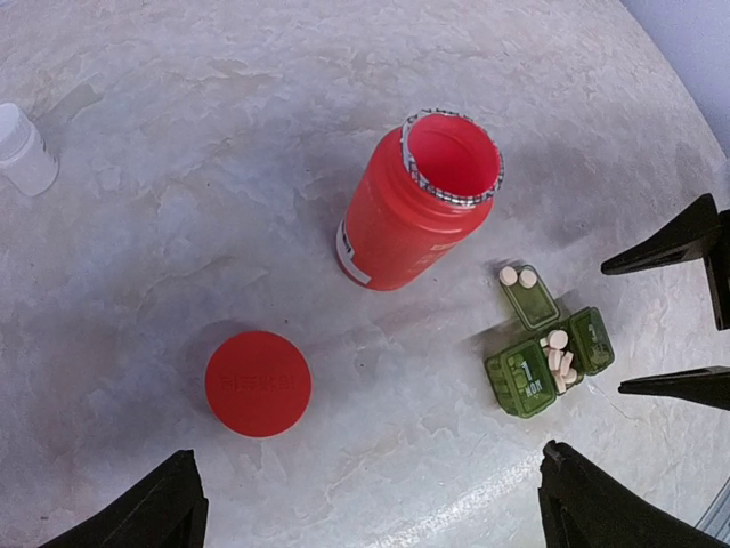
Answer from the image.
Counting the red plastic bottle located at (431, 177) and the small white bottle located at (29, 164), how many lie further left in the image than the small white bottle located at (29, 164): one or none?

None.

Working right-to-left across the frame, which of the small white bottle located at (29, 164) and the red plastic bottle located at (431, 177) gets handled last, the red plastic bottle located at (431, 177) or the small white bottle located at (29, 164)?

The small white bottle.

